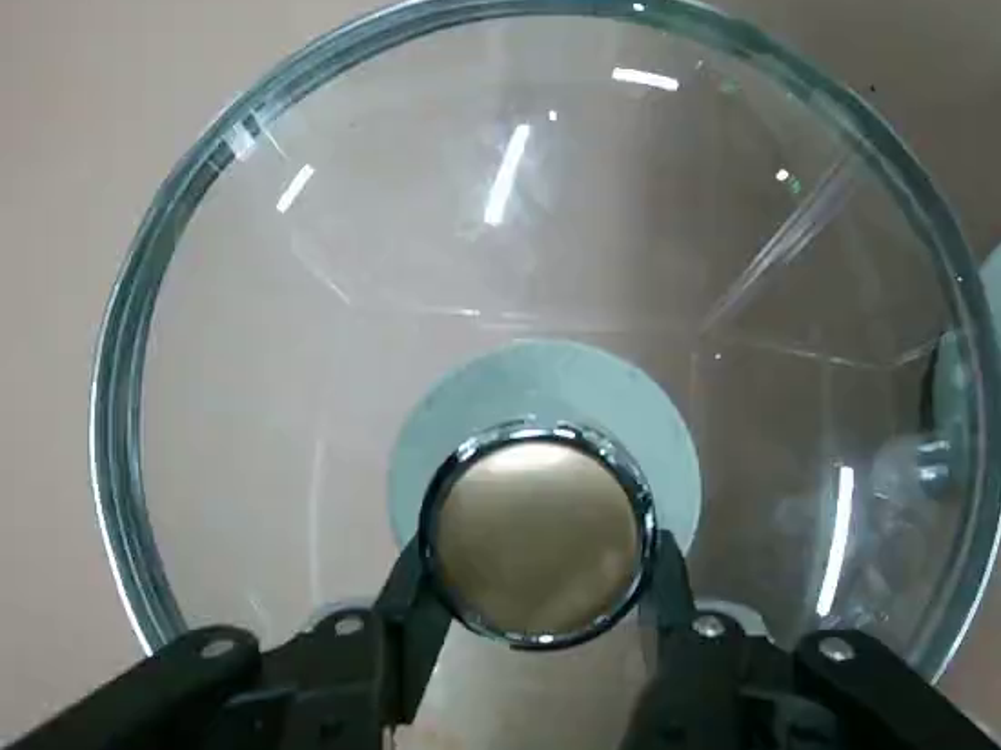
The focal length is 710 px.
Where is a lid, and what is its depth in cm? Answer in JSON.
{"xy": [701, 341], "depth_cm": 40.0}
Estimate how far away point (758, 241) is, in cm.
36.0
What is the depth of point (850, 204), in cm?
21.7
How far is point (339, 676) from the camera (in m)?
0.09
